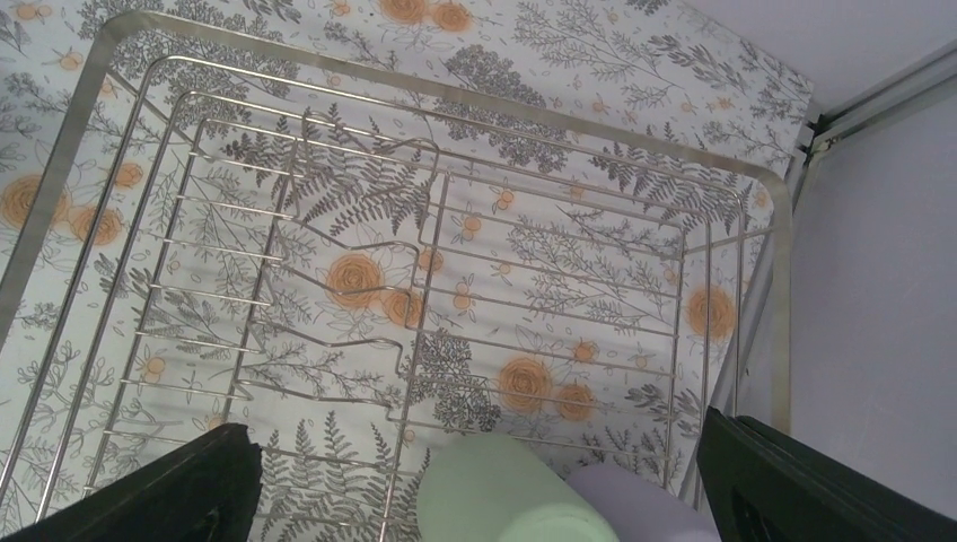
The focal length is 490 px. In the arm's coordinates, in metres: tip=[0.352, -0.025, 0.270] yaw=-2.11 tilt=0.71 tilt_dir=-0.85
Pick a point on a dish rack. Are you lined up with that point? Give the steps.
Dish rack: at (396, 225)
Where the gripper would land if lowered straight down: (402, 405)
Offset right in the picture ≈ -0.009 m
Offset up in the picture ≈ 0.131 m
Picture right, in the arm's axes = (cos(yaw), sin(yaw)) = (cos(-2.11), sin(-2.11)) = (-0.513, -0.858)
Picture up, in the arm's axes = (-sin(yaw), cos(yaw)) = (0.858, -0.513)
Move = offset right × picture right + offset up × picture up = -0.009 × (-0.513, -0.858) + 0.131 × (0.858, -0.513) = (0.117, -0.059) m
Target = tip + move = (0.352, -0.025) + (0.117, -0.059) = (0.469, -0.084) m
Length of the move = √(0.117² + (-0.059)²) = 0.131 m
Lined up (within 0.02 m)? 0.131 ≥ 0.02, so no
